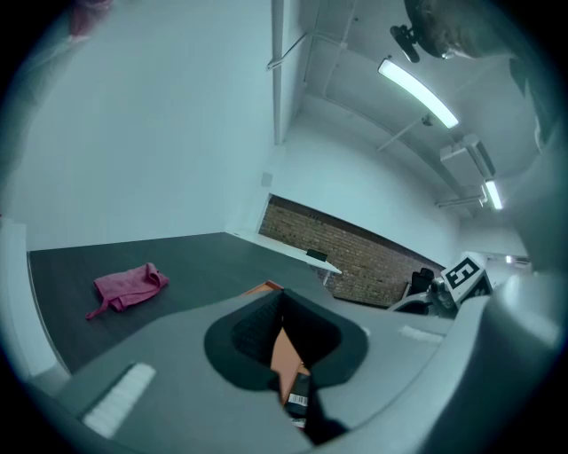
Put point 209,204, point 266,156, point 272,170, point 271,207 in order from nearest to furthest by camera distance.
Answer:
point 209,204 → point 266,156 → point 272,170 → point 271,207

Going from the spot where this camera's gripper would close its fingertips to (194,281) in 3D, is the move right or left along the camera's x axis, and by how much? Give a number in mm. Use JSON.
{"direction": "left", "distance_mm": 233}

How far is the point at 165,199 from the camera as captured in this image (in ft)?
1.362

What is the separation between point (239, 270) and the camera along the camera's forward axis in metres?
0.496

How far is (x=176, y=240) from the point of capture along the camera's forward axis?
1.624ft

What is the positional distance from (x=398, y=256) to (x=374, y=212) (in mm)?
1072

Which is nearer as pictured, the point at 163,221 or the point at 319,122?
the point at 163,221

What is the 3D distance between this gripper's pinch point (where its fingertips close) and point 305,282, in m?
0.556

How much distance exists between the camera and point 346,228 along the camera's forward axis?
6.481 ft

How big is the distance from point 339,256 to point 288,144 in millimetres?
1888

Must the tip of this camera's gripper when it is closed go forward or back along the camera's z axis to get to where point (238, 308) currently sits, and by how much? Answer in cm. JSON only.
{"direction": "back", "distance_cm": 3.8}

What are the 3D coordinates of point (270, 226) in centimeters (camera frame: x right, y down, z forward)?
(-14.6, 0.7, 196.7)

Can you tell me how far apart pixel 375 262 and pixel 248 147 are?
248.8cm

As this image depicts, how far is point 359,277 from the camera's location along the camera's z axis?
197.9 centimetres

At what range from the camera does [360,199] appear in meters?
1.851

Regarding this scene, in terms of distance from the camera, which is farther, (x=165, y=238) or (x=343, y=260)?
(x=343, y=260)

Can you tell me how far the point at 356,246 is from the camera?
1.976 meters

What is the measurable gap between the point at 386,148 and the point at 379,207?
111.6 centimetres

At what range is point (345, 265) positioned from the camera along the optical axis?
197.7 cm

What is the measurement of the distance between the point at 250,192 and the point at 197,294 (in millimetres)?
1337

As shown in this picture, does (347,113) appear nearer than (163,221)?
No

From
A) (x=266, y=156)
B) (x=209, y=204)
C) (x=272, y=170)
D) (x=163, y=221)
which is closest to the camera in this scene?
(x=163, y=221)

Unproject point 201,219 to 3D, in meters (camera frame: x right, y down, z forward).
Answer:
(-0.457, -0.039, 0.713)

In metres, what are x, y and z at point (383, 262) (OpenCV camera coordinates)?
(1.820, 0.633, 1.979)

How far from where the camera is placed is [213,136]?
53.4 cm

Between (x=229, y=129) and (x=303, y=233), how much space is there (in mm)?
1627

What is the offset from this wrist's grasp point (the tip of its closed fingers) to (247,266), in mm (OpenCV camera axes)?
(-151, 123, 452)
